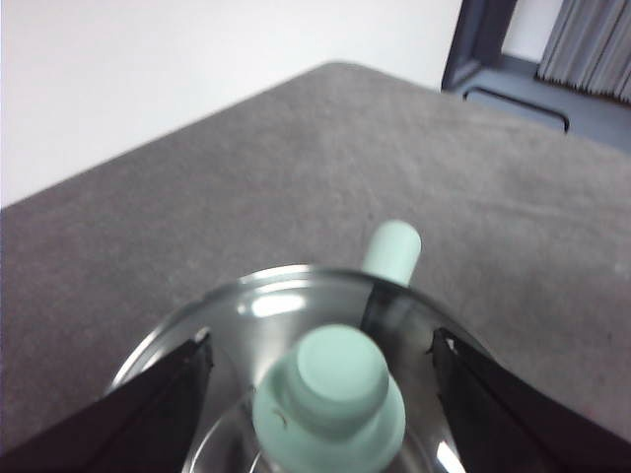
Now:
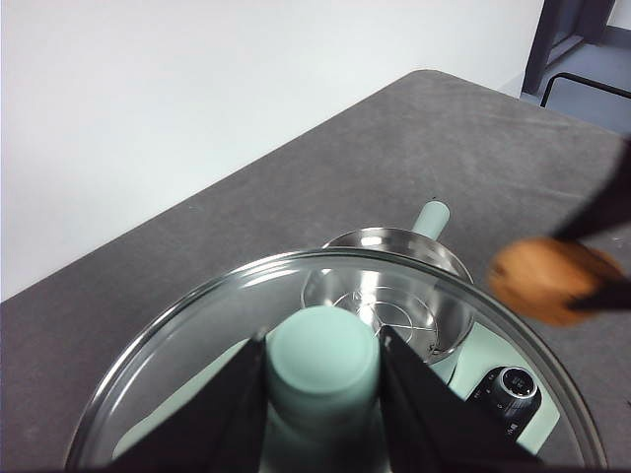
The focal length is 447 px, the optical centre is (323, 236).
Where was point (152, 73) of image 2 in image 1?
out of view
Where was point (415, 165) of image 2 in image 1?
[340, 173]
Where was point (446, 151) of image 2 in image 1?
[378, 155]
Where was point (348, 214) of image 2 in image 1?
[244, 246]
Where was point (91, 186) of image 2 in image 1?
out of view
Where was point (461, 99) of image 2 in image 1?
[389, 94]
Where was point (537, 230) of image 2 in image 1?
[517, 258]
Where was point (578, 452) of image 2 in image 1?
moved
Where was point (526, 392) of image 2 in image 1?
out of view
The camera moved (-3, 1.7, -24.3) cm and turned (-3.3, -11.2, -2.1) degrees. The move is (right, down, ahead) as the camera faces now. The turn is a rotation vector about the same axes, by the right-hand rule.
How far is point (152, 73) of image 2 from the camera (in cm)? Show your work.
Same point in image 1: out of view, so can't triangulate
Estimated depth ≈ 58.2 cm
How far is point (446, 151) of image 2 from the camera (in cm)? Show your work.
Same point in image 1: (378, 155)
Lens distortion: small
With the camera's turn undone = (378, 155) rotated by (3.3, 11.2, 2.1) degrees = (475, 128)
Shift in x = 475 − 446 = 29 px
Pixels from centre = 475 − 323 = 152 px
Depth = (focal length × move right − pixels from centre × move ahead) ÷ shift = (447 × (-3) − 152 × (-24.3)) ÷ 29 = (-1341 − (-3693.6)) ÷ 29 = 2352.6 ÷ 29 = 81.1 cm
